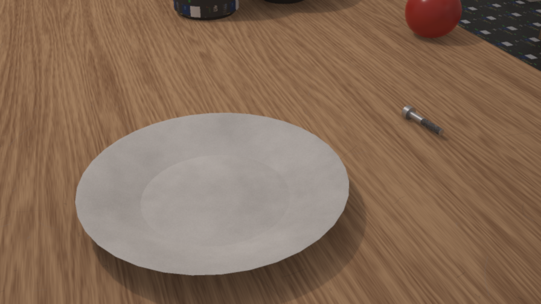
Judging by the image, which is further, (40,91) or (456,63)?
(456,63)

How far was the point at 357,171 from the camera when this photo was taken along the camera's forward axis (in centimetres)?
41.0

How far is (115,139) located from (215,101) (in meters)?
0.101

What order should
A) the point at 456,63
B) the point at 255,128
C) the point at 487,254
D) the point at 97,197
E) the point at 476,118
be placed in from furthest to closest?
the point at 456,63
the point at 476,118
the point at 255,128
the point at 97,197
the point at 487,254

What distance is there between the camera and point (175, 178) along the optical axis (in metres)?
0.396

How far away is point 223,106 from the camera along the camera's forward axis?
49.4cm

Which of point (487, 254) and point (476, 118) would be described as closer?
point (487, 254)

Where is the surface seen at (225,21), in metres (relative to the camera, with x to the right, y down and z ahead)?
(-0.055, -0.159, 0.677)

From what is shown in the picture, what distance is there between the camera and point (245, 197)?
14.84 inches

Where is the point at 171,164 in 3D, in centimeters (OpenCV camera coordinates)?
(-7.3, 1.0, 40.9)

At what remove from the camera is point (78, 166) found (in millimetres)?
416

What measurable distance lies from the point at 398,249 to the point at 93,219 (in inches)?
7.34

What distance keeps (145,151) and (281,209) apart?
0.376ft

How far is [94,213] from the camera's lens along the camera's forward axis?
0.344m

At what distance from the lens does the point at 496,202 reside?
378mm

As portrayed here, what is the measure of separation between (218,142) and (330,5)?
37.2 centimetres

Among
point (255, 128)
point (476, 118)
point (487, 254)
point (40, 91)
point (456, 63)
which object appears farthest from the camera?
point (456, 63)

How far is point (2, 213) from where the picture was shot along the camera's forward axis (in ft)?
1.213

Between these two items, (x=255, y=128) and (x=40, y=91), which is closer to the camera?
(x=255, y=128)

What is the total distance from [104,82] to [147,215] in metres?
0.219

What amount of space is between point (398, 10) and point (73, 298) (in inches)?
21.70

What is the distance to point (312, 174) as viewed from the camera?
38.6 cm

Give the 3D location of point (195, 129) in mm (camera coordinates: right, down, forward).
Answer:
(-58, -17, 433)
